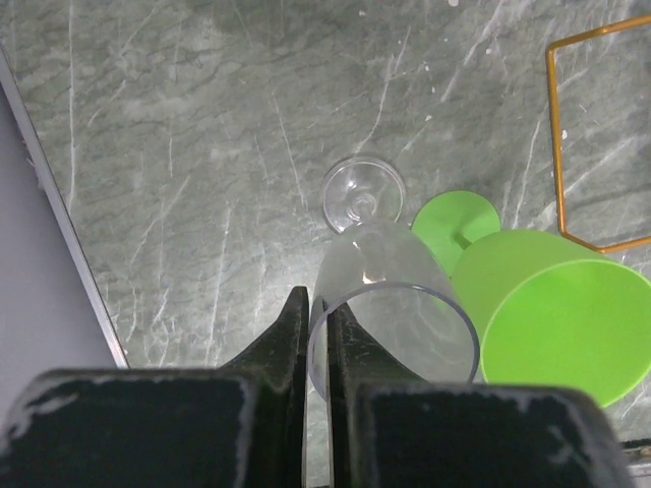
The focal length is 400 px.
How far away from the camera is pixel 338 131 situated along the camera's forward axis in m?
0.306

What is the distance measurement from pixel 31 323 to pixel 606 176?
0.476m

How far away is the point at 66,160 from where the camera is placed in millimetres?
311

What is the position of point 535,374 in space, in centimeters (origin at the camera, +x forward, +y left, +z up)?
(21.1, -11.3, -6.8)

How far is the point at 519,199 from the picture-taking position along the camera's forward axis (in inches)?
12.77

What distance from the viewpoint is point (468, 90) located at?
0.297 m

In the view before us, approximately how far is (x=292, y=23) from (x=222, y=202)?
0.143m

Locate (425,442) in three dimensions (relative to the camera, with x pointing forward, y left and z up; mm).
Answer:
(37, -10, -19)

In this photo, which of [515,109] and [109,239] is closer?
[515,109]

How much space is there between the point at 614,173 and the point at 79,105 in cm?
42.2

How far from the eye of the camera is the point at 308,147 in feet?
1.016

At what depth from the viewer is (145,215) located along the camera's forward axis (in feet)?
1.068

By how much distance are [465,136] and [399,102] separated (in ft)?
0.192

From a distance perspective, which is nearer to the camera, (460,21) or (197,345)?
(460,21)

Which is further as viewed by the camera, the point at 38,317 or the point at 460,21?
the point at 38,317

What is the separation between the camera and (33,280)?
1.056 feet

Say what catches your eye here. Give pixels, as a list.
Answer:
- clear wine glass [388, 273]
- green glass [559, 316]

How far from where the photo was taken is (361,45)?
0.940 feet
